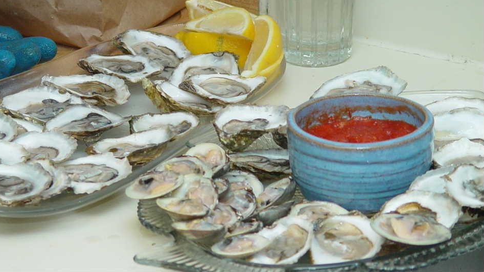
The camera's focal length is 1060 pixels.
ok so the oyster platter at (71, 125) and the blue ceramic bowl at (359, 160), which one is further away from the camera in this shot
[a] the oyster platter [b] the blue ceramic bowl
a
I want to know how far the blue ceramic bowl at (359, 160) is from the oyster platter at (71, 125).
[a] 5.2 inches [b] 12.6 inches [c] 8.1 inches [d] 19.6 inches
b
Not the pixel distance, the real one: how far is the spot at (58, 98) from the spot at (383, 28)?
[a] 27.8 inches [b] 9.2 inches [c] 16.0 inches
c
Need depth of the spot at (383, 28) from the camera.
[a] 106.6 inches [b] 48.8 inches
b
